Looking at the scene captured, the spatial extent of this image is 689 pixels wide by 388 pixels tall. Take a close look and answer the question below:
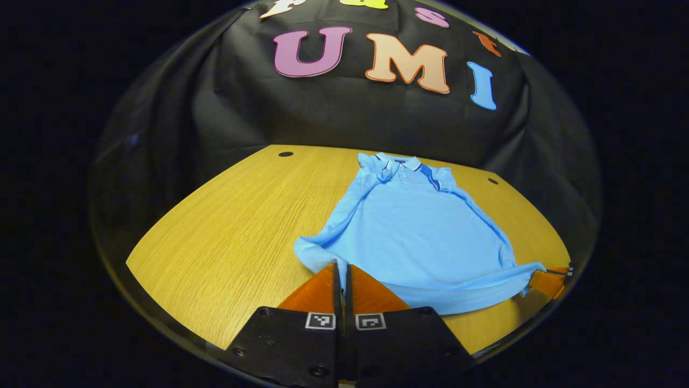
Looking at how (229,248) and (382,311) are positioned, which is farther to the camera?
(229,248)

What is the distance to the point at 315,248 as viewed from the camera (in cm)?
17.9

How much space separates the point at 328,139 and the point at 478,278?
2.112 feet

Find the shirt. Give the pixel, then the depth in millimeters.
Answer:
(414,231), 262 millimeters

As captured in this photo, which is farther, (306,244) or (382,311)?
(306,244)

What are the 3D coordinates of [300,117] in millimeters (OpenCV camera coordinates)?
(-166, -341, 561)

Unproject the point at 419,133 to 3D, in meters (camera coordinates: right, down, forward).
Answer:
(0.283, -0.278, 0.572)

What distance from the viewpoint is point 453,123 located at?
1.697 ft

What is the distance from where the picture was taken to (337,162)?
502 millimetres

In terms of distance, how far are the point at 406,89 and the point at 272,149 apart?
56.1 centimetres

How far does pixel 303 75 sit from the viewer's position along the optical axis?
0.456 m

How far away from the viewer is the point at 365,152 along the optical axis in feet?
1.992

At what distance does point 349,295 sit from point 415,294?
0.092 metres

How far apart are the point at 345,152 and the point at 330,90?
0.271 metres

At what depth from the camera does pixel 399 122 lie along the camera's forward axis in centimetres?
55.5

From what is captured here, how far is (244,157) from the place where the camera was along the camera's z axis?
2.041 ft

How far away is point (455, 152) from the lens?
576 millimetres

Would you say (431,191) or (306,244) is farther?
(431,191)
